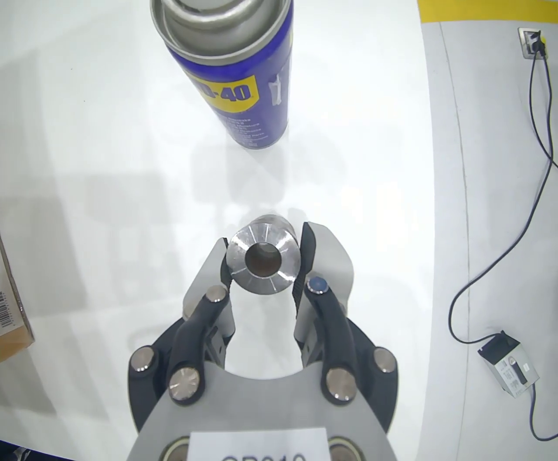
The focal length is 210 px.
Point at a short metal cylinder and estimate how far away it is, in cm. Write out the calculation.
Location: (265, 261)
Opposite edges: (250, 222), (278, 292)
Apparent size = sqrt((278 - 250)^2 + (292 - 222)^2) = 75 px
Actual size: about 3.6 cm
Depth = focal length * actual size / apparent size = 210 * 3.6 / 75 = 10.1 cm
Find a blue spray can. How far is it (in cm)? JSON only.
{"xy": [237, 74], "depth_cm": 6.6}
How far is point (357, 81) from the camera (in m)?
0.14
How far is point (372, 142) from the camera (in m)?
0.14
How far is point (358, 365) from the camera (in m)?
0.07
